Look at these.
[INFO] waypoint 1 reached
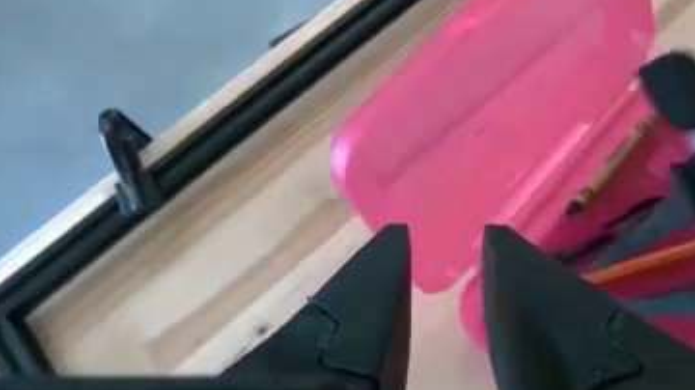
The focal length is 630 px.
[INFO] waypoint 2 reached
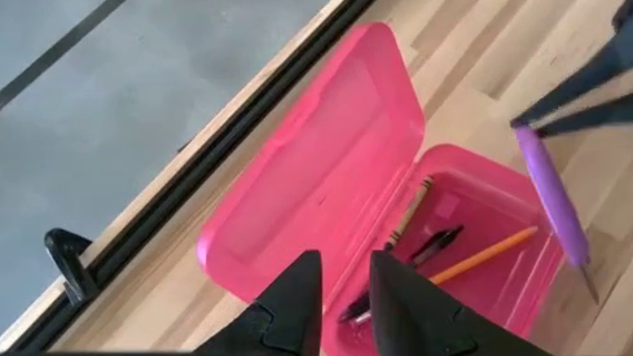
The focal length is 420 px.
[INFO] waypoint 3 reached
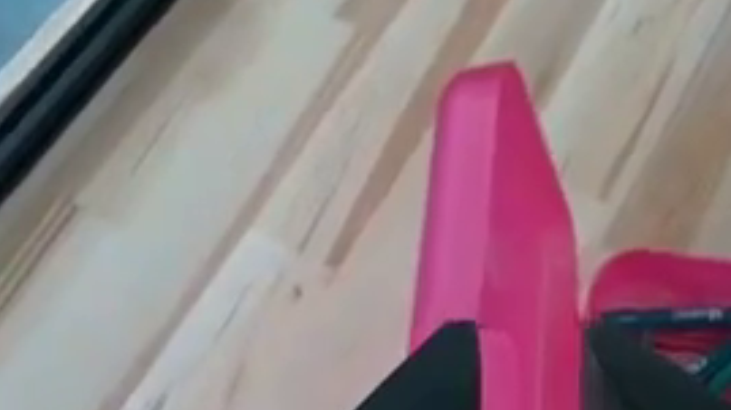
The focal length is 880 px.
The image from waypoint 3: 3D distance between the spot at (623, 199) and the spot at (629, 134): 4 centimeters
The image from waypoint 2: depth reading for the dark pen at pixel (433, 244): 40 centimeters
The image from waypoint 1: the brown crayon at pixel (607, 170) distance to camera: 40 centimeters
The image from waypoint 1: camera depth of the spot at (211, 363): 41 centimeters
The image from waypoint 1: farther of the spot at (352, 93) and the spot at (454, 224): the spot at (352, 93)
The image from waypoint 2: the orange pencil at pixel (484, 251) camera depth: 39 centimeters
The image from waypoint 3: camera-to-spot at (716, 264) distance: 39 centimeters
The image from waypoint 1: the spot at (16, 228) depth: 149 centimeters
